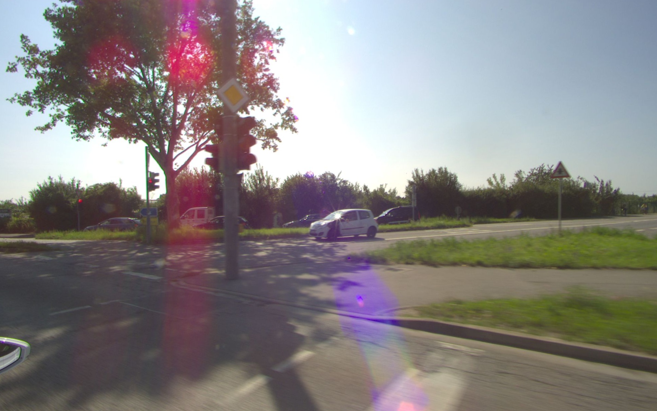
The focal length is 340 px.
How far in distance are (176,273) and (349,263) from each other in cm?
454

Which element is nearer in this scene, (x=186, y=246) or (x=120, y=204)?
(x=186, y=246)

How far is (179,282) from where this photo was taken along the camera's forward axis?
747cm

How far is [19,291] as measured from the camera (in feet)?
21.5

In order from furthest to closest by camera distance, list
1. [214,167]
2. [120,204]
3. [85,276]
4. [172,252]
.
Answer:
1. [120,204]
2. [172,252]
3. [85,276]
4. [214,167]

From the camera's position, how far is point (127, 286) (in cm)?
697

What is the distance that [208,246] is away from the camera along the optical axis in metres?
14.2

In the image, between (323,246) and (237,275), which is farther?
(323,246)

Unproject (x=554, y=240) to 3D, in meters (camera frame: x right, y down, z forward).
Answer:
(9.25, 1.36, 13.79)

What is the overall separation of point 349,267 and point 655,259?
25.6 ft

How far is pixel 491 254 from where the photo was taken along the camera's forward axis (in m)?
9.55

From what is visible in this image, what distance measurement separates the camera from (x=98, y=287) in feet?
22.5

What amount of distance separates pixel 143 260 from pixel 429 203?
36.1 meters

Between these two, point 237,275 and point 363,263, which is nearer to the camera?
point 237,275

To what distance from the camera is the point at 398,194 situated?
4773 cm

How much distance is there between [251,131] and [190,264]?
14.6ft

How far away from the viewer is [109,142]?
22.8 meters

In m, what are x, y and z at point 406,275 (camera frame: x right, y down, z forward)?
(1.79, 1.55, 7.75)

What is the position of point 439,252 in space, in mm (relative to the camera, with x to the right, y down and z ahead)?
(3328, 1365, 10150)

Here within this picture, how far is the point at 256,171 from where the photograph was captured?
118 ft

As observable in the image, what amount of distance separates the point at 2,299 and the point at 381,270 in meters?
7.57

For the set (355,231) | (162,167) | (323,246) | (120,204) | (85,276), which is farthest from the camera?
(120,204)

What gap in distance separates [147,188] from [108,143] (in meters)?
10.4
